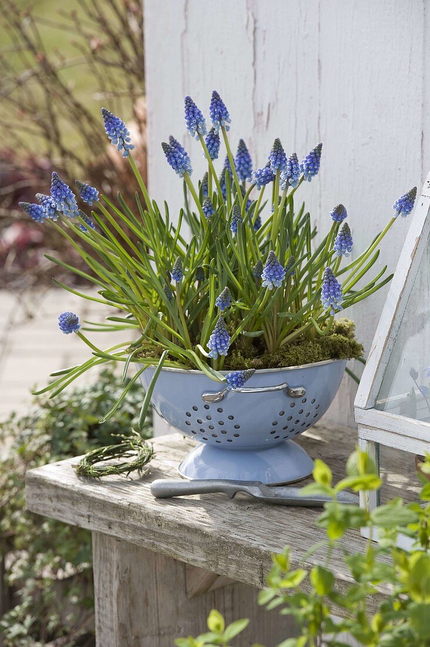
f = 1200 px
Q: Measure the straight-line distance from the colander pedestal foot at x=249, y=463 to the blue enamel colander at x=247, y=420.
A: 0.07 meters.
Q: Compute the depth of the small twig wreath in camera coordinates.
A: 1.50 meters.
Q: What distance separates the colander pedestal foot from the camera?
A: 1.38 meters.
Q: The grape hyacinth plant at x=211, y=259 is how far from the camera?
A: 1.35 meters.
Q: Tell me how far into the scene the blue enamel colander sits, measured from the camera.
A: 1.33 meters.
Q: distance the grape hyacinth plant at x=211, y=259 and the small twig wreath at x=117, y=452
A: 0.30 meters.
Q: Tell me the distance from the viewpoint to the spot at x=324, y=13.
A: 1.53 meters.
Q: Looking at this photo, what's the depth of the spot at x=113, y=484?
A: 1.43 meters.
